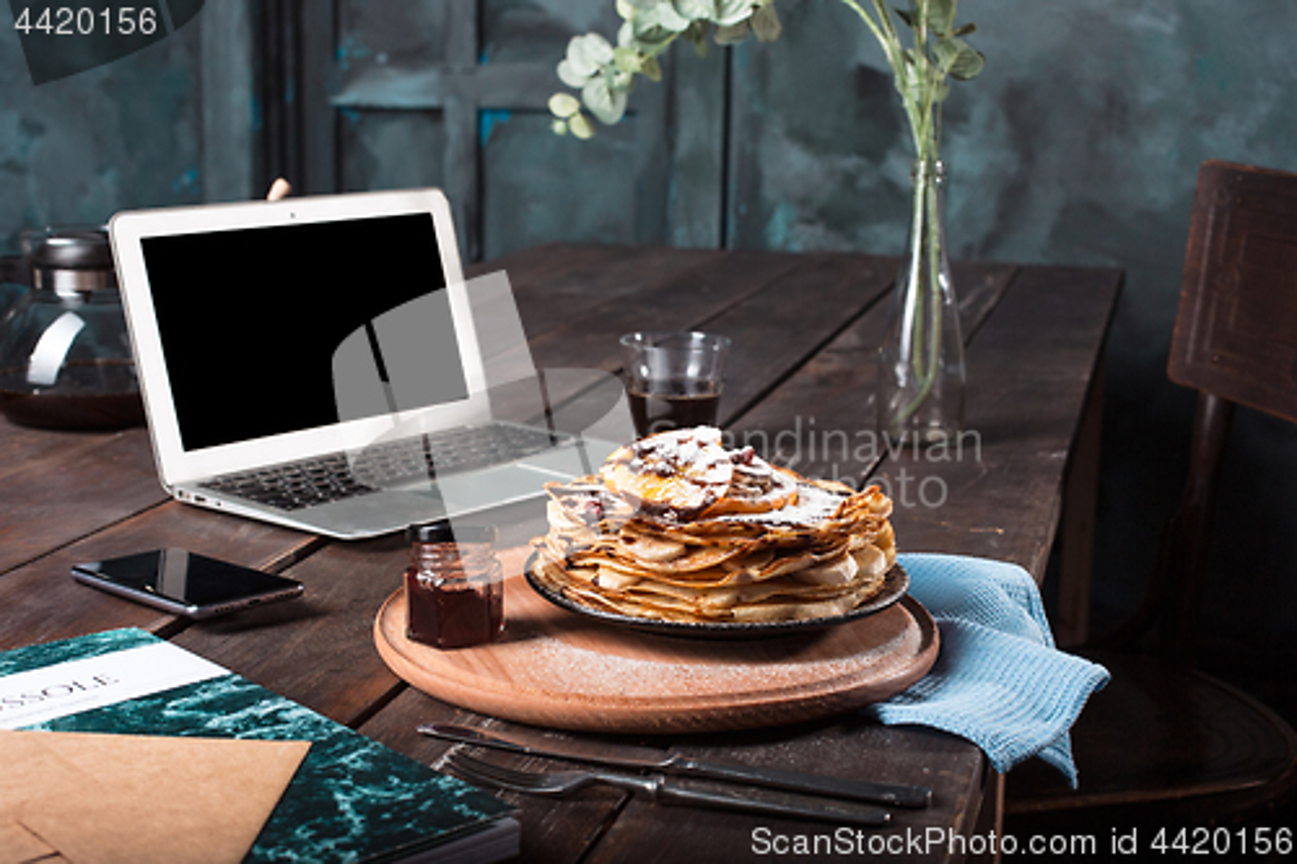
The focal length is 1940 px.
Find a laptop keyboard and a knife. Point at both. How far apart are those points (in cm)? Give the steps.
Laptop keyboard: at (385, 465), depth ≈ 137.5 cm
Knife: at (683, 766), depth ≈ 93.2 cm
Difference across the image ≈ 24.5 cm
Depth difference = 137.5 − 93.2 = 44.3 cm
Straight-line distance = √(difference across the image² + depth difference²) = √(24.5² + 44.3²) = 50.6 cm
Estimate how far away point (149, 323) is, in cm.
132.9
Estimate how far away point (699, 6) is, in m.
1.427
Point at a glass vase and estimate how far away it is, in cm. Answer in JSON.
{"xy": [922, 330], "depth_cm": 148.8}
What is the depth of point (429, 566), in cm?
102.5
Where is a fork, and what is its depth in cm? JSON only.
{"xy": [665, 790], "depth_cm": 91.5}
